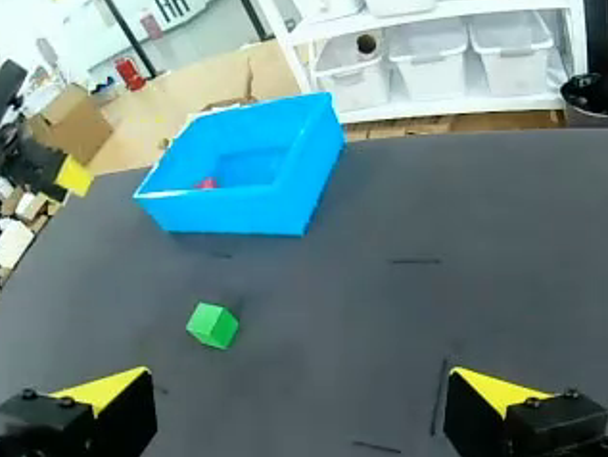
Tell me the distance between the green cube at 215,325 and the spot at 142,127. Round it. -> Best guess: 292 centimeters.
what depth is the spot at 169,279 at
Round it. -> That's 46 centimeters.
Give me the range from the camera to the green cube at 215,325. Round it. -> About 34 centimeters from the camera.
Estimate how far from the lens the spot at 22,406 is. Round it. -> 6 centimeters from the camera.
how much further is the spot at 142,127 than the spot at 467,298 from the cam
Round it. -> By about 259 centimeters.
